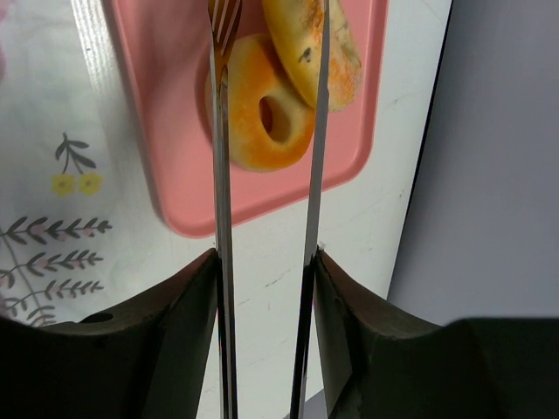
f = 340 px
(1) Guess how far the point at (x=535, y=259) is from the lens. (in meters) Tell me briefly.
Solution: Relative to the camera, the point at (x=535, y=259) sits at a depth of 0.375m.
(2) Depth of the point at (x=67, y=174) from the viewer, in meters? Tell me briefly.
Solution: The camera is separated from the point at (x=67, y=174) by 0.204m.
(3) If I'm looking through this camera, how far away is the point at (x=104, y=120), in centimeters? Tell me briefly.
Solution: The range from the camera to the point at (x=104, y=120) is 20.5cm.
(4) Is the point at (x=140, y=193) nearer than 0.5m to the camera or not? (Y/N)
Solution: Y
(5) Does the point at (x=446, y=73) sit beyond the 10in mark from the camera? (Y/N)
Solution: Y
